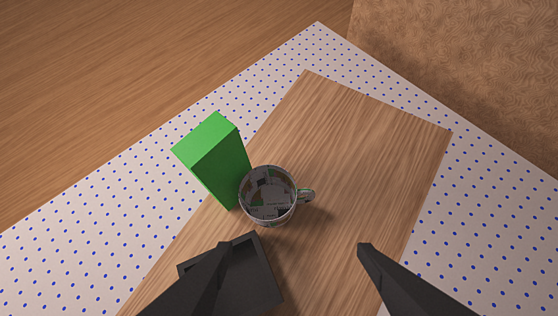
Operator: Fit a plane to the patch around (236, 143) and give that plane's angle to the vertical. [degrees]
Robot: 0
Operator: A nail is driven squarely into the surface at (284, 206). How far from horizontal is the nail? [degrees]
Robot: 90
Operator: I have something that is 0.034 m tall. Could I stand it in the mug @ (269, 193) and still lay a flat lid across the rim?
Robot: yep
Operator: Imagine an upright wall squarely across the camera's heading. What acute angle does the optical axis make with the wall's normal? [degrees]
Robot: 64
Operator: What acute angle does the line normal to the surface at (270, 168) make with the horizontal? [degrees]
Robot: 1
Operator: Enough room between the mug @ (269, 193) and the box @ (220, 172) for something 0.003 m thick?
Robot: yep
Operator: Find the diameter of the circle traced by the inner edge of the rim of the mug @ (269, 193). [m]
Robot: 0.080
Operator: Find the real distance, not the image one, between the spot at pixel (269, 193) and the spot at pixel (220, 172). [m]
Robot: 0.132
